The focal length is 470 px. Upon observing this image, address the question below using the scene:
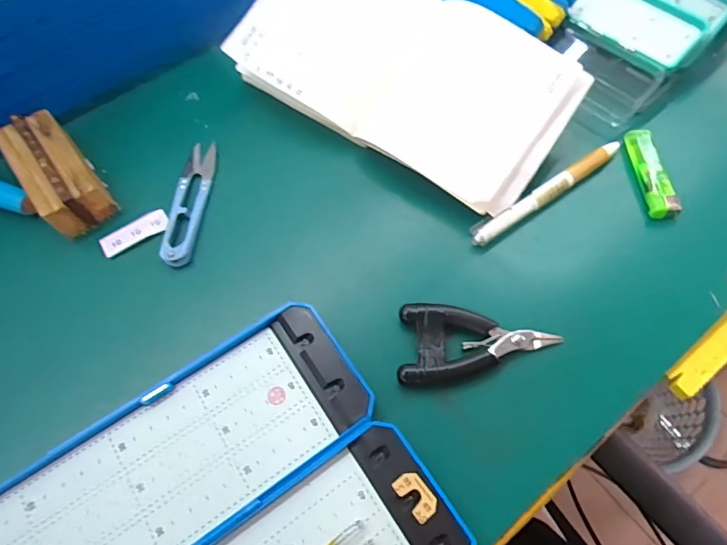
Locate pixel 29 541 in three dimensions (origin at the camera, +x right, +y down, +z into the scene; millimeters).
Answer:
(-172, 139, 252)

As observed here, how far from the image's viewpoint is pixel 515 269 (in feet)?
1.035

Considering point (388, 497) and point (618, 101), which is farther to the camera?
point (618, 101)

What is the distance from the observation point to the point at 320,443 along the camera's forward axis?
266mm

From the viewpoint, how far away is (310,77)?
35.5 centimetres

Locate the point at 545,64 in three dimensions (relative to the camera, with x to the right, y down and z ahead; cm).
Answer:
(12.7, -14.5, 32.5)

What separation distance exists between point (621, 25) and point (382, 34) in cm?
19.9

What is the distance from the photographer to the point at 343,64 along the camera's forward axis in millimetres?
358

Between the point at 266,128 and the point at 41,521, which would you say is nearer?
the point at 41,521

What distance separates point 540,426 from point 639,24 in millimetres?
331

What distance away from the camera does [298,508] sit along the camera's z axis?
254mm

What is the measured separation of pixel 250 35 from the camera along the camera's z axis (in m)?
0.356

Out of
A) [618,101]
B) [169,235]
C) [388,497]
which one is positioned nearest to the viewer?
[388,497]

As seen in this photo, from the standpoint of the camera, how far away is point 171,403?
28.0cm

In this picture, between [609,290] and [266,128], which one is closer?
[609,290]

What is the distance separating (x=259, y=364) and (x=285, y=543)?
0.097 meters

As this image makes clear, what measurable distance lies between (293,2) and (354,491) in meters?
0.341

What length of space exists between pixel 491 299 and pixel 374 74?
0.622 ft

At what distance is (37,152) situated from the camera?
1.084ft

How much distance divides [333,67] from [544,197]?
0.182 metres

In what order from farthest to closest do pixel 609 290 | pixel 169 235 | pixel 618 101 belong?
pixel 618 101 → pixel 169 235 → pixel 609 290

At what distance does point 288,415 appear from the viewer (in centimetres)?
27.3

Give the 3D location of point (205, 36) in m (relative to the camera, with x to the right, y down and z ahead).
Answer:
(-0.146, -0.219, 0.445)
